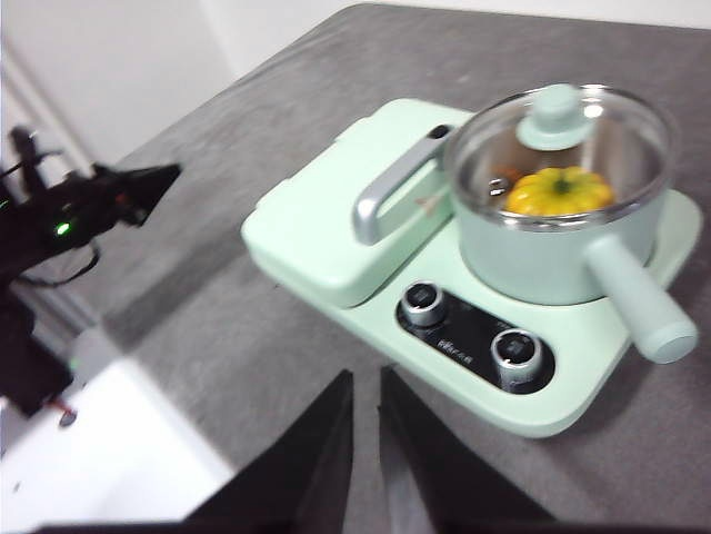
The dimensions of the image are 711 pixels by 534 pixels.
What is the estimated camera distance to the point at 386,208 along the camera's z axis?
428 mm

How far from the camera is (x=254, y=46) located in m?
1.40

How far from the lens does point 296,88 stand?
34.12 inches

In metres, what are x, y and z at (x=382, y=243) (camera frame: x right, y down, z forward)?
(0.016, -0.019, 0.431)

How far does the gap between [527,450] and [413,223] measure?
0.20 m

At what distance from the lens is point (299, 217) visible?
0.48 m

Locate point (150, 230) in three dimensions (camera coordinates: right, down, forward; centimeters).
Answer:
(-29.4, -4.8, 69.2)

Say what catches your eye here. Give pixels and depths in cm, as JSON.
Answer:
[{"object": "steamer", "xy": [534, 268], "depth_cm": 36.1}, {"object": "pumpkin", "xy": [560, 190], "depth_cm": 38.4}, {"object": "lid", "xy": [556, 122], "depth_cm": 34.2}]

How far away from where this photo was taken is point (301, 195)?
507mm

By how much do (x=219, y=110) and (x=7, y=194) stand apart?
0.51 metres

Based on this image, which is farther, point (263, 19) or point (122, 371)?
point (263, 19)

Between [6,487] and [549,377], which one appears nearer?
[549,377]

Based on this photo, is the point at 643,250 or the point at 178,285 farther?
the point at 178,285

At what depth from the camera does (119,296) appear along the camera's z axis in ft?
2.02

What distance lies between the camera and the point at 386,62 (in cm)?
84.3

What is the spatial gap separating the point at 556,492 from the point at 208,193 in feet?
1.88

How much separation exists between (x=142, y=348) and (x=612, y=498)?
0.46m

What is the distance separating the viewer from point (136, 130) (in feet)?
4.81
